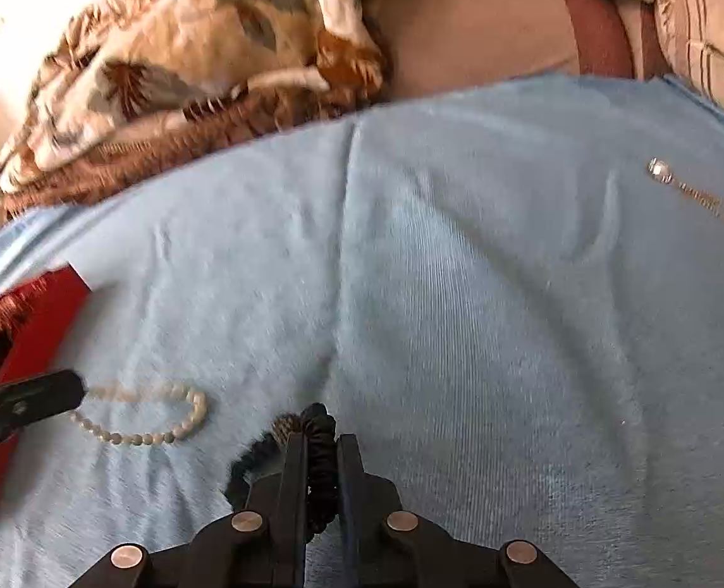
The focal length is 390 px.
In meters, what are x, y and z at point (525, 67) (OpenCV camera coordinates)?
(0.206, -0.281, 0.388)

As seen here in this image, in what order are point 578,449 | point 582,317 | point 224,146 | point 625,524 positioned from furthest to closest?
point 224,146 > point 582,317 > point 578,449 > point 625,524

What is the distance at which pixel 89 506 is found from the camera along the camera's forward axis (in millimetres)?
139

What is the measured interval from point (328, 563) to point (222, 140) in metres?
0.46

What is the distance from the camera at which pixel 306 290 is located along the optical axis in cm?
21.3

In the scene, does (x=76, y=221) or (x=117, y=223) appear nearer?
(x=117, y=223)

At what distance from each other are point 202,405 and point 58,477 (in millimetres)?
110

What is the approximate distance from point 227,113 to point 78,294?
272 millimetres

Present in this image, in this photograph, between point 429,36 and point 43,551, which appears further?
point 429,36

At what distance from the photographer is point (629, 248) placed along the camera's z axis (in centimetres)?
17.4

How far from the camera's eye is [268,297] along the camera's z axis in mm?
217

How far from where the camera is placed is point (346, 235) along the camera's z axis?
0.24m

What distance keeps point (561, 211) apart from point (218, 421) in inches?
8.61

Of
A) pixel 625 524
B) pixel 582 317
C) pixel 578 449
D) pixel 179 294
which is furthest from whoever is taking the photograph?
pixel 179 294

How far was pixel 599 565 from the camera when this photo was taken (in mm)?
84

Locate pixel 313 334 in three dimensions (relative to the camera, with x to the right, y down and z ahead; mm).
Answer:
(-24, 20, 189)

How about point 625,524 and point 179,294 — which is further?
point 179,294

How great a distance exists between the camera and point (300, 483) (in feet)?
0.27

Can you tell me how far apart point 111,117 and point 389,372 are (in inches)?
18.45

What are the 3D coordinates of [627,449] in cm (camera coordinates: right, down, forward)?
(9.9, 5.2, 10.9)

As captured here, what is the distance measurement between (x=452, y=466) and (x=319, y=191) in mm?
220

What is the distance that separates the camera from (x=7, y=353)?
0.703ft

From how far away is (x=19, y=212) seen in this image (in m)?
0.56
